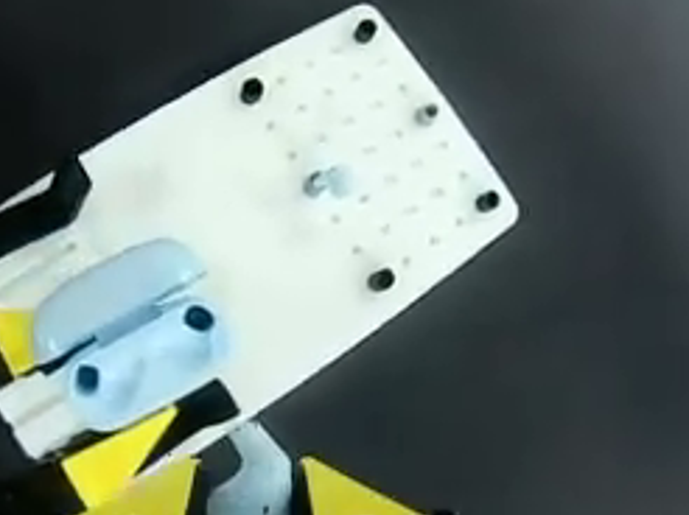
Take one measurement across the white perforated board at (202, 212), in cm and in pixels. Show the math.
Physical size ~ 15.9 cm
Edge pixels: (143, 119), (306, 377)
Size in the image = sqrt((306 - 143)**2 + (377 - 119)**2) = 305 px
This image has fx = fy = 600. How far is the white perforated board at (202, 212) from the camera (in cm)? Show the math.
Distance = focal length * physical size / size in the image = 600 * 15.9 / 305 = 31.3 cm
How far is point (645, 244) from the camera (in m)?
0.345
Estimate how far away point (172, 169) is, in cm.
30.1
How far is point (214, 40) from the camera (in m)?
0.323
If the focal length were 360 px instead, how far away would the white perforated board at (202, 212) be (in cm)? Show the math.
Distance = focal length * physical size / size in the image = 360 * 15.9 / 305 = 18.8 cm
